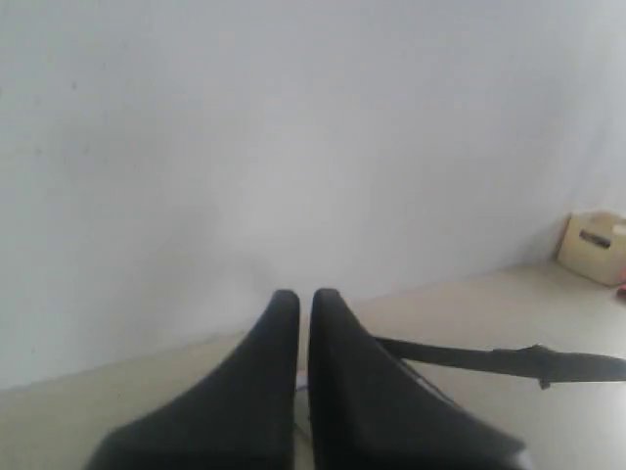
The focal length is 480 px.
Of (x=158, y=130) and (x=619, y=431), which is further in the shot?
(x=619, y=431)

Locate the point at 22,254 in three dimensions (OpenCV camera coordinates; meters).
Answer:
(-0.284, 0.040, 0.478)

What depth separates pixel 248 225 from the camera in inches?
24.15

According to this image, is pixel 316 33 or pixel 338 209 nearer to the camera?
pixel 316 33

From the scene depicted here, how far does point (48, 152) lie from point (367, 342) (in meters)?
0.46

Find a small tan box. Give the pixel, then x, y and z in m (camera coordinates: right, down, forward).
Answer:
(595, 247), at (0.575, 0.068, 0.984)

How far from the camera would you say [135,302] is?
1.887 feet

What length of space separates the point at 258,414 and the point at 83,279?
0.52 meters

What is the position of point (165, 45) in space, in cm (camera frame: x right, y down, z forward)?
(-14.4, -16.6, 48.0)

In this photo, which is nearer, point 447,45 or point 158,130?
point 158,130

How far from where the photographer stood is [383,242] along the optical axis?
0.76 m

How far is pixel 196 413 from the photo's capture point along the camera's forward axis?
0.204ft

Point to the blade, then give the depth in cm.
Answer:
(469,354), 58.7 cm

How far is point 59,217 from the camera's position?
485mm

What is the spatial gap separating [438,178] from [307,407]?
406 mm

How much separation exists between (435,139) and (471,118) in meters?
0.08

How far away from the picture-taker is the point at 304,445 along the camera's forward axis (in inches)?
21.13

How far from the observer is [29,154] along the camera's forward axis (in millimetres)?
449

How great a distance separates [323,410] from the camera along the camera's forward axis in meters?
0.09
